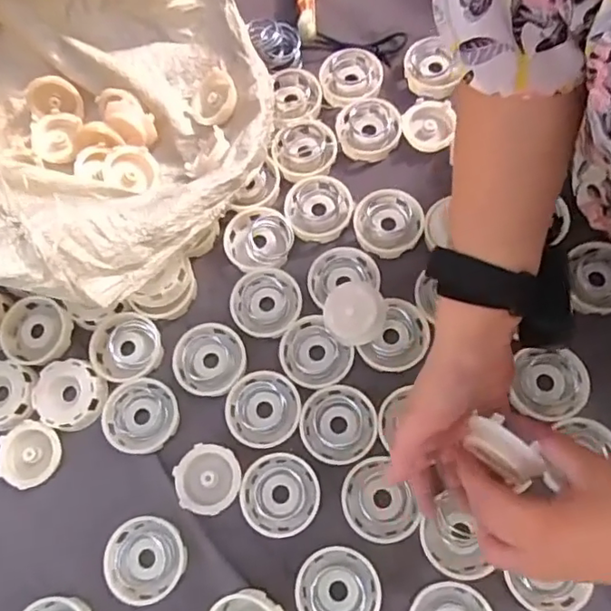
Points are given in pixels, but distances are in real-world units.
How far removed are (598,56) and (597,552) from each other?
26.0 centimetres

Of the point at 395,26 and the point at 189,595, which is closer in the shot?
the point at 189,595

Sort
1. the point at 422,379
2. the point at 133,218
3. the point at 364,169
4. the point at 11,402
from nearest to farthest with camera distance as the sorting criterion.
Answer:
the point at 422,379
the point at 133,218
the point at 11,402
the point at 364,169

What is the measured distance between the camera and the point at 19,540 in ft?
1.662

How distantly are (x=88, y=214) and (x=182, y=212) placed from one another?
2.84 inches

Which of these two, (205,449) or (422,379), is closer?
(422,379)

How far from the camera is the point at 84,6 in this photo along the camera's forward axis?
1.791 ft

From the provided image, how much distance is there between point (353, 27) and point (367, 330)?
33.4 centimetres

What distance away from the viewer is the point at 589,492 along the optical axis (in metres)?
0.319

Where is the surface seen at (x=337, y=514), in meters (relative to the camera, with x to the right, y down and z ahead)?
(0.025, 0.165, 0.452)

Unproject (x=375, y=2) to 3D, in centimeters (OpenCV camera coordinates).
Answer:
(7.3, -31.4, 59.3)

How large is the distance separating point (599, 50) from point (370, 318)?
24.1 centimetres

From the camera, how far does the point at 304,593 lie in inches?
17.36

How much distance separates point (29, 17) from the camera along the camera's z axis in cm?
52.2

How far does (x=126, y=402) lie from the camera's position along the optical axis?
48.7 centimetres

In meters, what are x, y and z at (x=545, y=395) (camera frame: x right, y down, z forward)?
(0.194, 0.073, 0.464)

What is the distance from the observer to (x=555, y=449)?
0.339 m

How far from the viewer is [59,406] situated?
487 mm

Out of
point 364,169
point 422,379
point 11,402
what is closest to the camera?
point 422,379

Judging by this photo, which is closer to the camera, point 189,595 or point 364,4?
point 189,595

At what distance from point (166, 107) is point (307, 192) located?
15.7 cm

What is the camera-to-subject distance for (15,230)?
0.371 m
